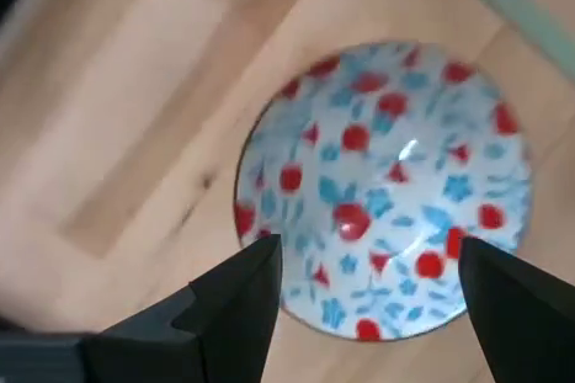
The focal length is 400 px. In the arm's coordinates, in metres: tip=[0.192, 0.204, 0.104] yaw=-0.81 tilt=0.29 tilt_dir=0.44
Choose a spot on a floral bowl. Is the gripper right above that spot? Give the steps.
Floral bowl: pixel (384, 185)
Where the gripper would land: (347, 213)
Error right in the picture ≈ 0.019 m
Error up in the picture ≈ 0.014 m
Picture right, in the arm's axes = (cos(yaw), sin(yaw)) = (cos(-0.81), sin(-0.81)) = (0.689, -0.724)
Picture up, in the arm's axes = (-sin(yaw), cos(yaw)) = (0.724, 0.689)
Move = error right * picture right + error up * picture up = 0.019 * (0.689, -0.724) + 0.014 * (0.724, 0.689) = (0.023, -0.004) m
Goal = tip + move = (0.192, 0.204) + (0.023, -0.004) = (0.215, 0.200) m
Length of the move = sqrt(0.023^2 + (-0.004)^2) = 0.023 m
Lined up (within 0.02 m)? 0.023 >= 0.02, so no
